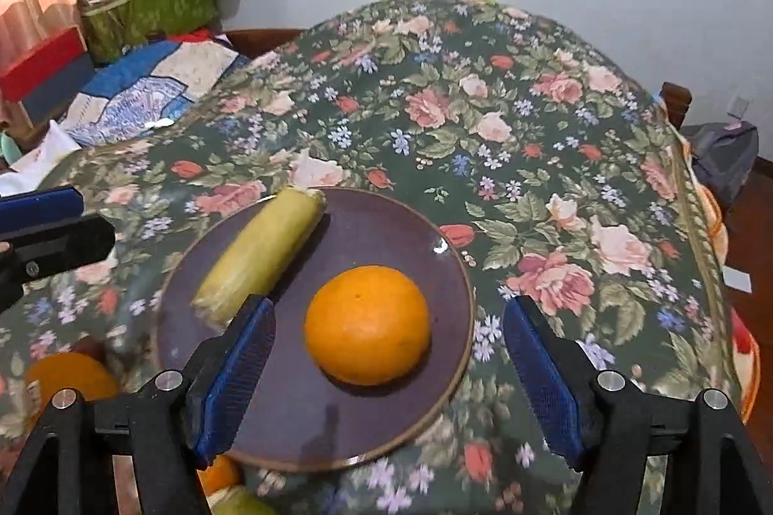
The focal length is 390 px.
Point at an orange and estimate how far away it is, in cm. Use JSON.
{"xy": [367, 324], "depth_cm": 17.3}
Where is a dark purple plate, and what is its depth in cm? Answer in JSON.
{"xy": [298, 419], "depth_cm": 17.7}
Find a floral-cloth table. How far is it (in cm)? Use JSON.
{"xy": [525, 116], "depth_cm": 38.4}
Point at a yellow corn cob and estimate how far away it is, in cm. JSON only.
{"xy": [260, 252], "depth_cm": 22.2}
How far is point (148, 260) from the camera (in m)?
0.248
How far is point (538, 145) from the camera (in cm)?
35.1
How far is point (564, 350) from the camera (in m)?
0.082
